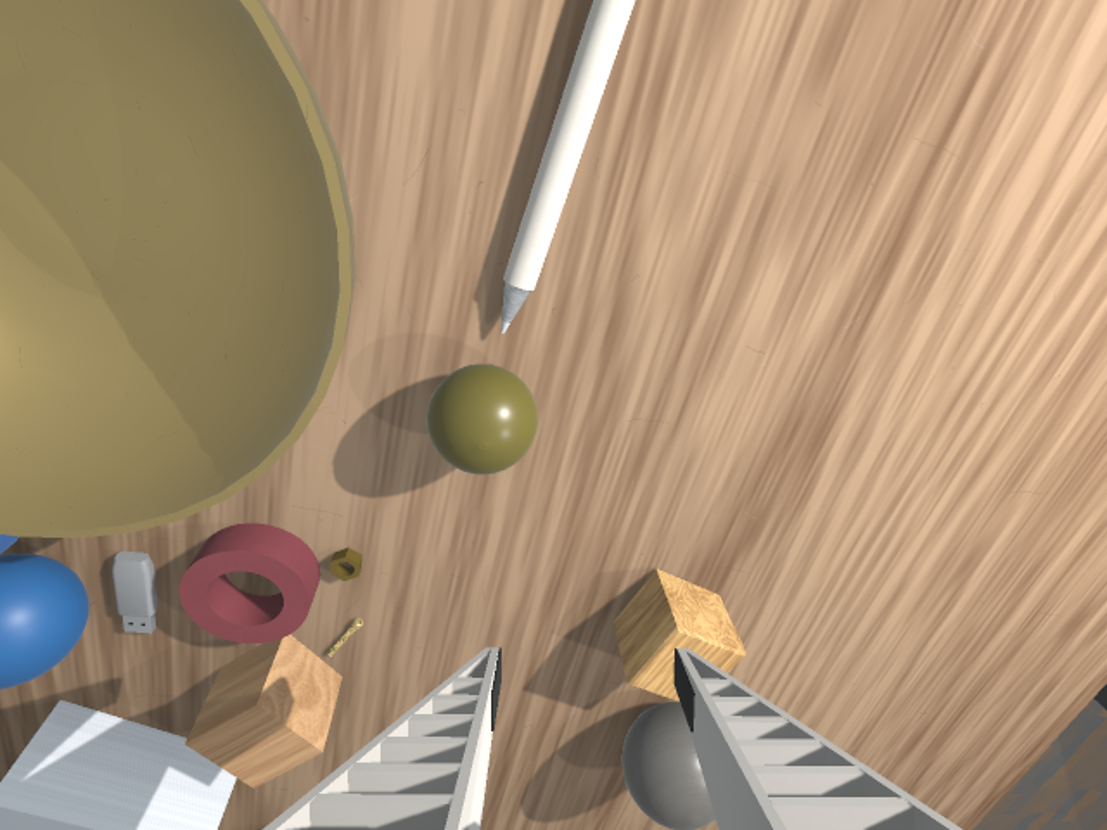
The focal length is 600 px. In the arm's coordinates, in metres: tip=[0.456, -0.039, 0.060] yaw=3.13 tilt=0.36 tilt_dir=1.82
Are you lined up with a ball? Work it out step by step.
Ball: pixel (481, 419)
Where the gripper would land: (548, 440)
Offset right in the image ≈ -0.027 m
Offset up in the image ≈ 0.033 m
Image right, in the arm's axes = (cos(yaw), sin(yaw)) = (cos(3.13), sin(3.13)) = (-1.000, 0.012)
Image up, in the arm's axes = (-sin(yaw), cos(yaw)) = (-0.012, -1.000)
Move = offset right × image right + offset up × image up = -0.027 × (-1.000, 0.012) + 0.033 × (-0.012, -1.000) = (0.027, -0.033) m
Goal = tip + move = (0.456, -0.039) + (0.027, -0.033) = (0.483, -0.072) m
Distance to move = √(0.027² + (-0.033)²) = 0.043 m
Lined up (within 0.02 m)? 0.043 ≥ 0.02, so no
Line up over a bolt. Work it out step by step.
Bolt: pixel (346, 635)
Where the gripper would land: (548, 440)
Offset right in the image ≈ -0.101 m
Offset up in the image ≈ -0.105 m
Image right, in the arm's axes = (cos(yaw), sin(yaw)) = (cos(3.13), sin(3.13)) = (-1.000, 0.012)
Image up, in the arm's axes = (-sin(yaw), cos(yaw)) = (-0.012, -1.000)
Move = offset right × image right + offset up × image up = -0.101 × (-1.000, 0.012) + (-0.105) × (-0.012, -1.000) = (0.102, 0.104) m
Goal = tip + move = (0.456, -0.039) + (0.102, 0.104) = (0.558, 0.065) m
Distance to move = √(0.102² + 0.104²) = 0.146 m
Already lined up (within 0.02 m)? 0.146 ≥ 0.02, so no
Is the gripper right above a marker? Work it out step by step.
Marker: pixel (564, 149)
Where the gripper would land: (548, 440)
Offset right in the image ≈ 0.005 m
Offset up in the image ≈ 0.119 m
Image right, in the arm's axes = (cos(yaw), sin(yaw)) = (cos(3.13), sin(3.13)) = (-1.000, 0.012)
Image up, in the arm's axes = (-sin(yaw), cos(yaw)) = (-0.012, -1.000)
Move = offset right × image right + offset up × image up = 0.005 × (-1.000, 0.012) + 0.119 × (-0.012, -1.000) = (-0.006, -0.119) m
Goal = tip + move = (0.456, -0.039) + (-0.006, -0.119) = (0.450, -0.158) m
Distance to move = √((-0.006)² + (-0.119)²) = 0.119 m
Lined up (within 0.02 m)? 0.119 ≥ 0.02, so no
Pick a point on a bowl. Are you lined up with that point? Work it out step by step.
Bowl: pixel (159, 260)
Where the gripper would land: (548, 440)
Offset right in the image ≈ -0.138 m
Offset up in the image ≈ 0.081 m
Image right, in the arm's axes = (cos(yaw), sin(yaw)) = (cos(3.13), sin(3.13)) = (-1.000, 0.012)
Image up, in the arm's axes = (-sin(yaw), cos(yaw)) = (-0.012, -1.000)
Move = offset right × image right + offset up × image up = -0.138 × (-1.000, 0.012) + 0.081 × (-0.012, -1.000) = (0.137, -0.083) m
Goal = tip + move = (0.456, -0.039) + (0.137, -0.083) = (0.593, -0.122) m
Distance to move = √(0.137² + (-0.083)²) = 0.160 m
Lined up (within 0.02 m)? 0.160 ≥ 0.02, so no
